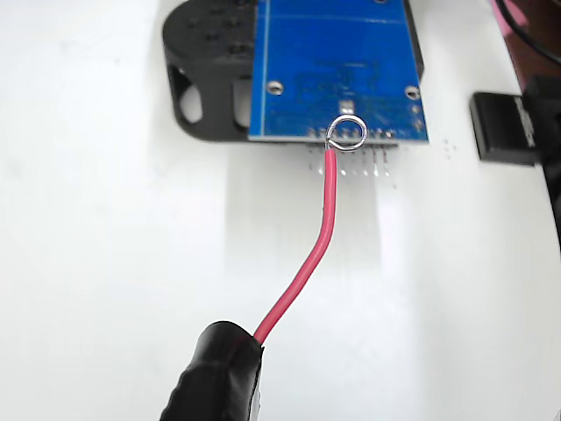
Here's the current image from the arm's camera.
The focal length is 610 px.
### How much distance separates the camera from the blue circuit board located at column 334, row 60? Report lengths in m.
0.317

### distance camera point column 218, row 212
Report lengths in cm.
35.2

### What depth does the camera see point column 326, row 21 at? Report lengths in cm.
33.4

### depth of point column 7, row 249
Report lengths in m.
0.336

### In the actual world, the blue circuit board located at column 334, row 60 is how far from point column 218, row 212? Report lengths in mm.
111

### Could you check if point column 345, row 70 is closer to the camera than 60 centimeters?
Yes.

